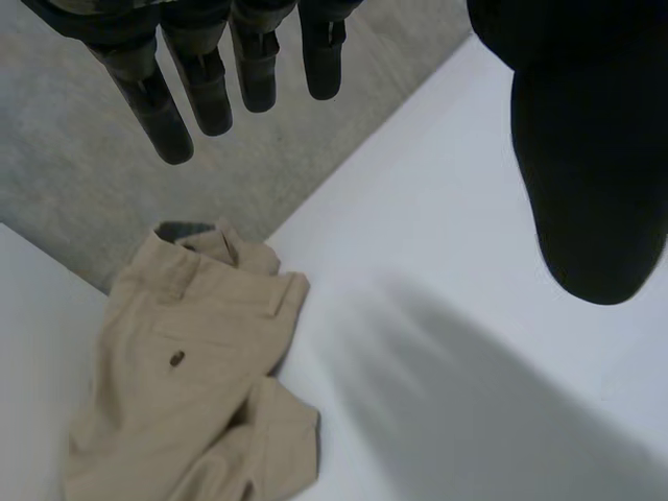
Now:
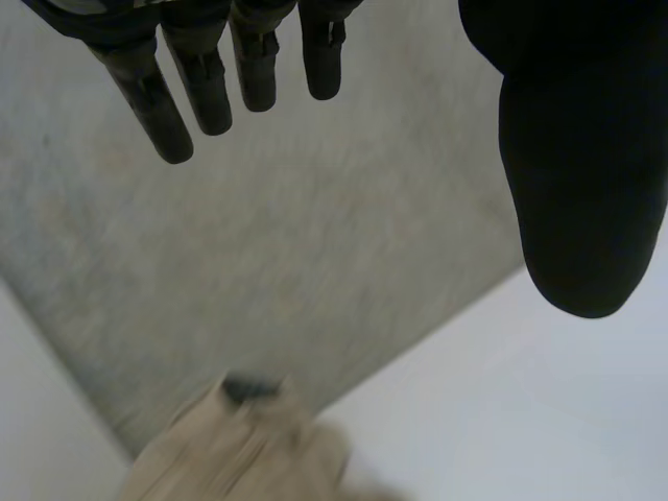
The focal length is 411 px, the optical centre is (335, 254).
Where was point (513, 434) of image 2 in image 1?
[378, 216]
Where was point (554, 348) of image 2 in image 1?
[420, 146]
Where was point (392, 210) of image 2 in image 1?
[287, 48]
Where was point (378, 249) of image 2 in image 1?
[282, 90]
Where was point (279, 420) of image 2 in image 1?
[213, 244]
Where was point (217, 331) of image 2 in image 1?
[157, 192]
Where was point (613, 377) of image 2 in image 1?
[446, 158]
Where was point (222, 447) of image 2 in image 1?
[169, 267]
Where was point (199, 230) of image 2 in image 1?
[110, 104]
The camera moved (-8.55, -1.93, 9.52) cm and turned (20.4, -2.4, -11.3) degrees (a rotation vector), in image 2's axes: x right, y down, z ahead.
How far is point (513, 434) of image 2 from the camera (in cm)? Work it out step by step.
Same point in image 1: (378, 216)
Lens distortion: small
With the camera's turn undone = (378, 216) rotated by (-20.4, 2.4, 11.3) degrees = (389, 376)
Disparity in x = 389 − 513 = -124 px
Pixels from centre = 389 − 335 = 54 px
Depth = (focal length × move right − pixels from centre × move ahead) ÷ disparity = (411 × (-8.55) − 54 × 9.52) ÷ (-124) = (-3514.05 − 514.08) ÷ (-124) = -4028.13 ÷ (-124) = 32.5 cm
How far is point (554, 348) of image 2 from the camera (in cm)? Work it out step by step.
Same point in image 1: (420, 146)
Lens distortion: small
With the camera's turn undone = (420, 146) rotated by (-20.4, 2.4, 11.3) degrees = (441, 314)
Disparity in x = 441 − 554 = -113 px
Pixels from centre = 441 − 335 = 106 px
Depth = (focal length × move right − pixels from centre × move ahead) ÷ disparity = (411 × (-8.55) − 106 × 9.52) ÷ (-113) = (-3514.05 − 1009.12) ÷ (-113) = -4523.17 ÷ (-113) = 40.0 cm
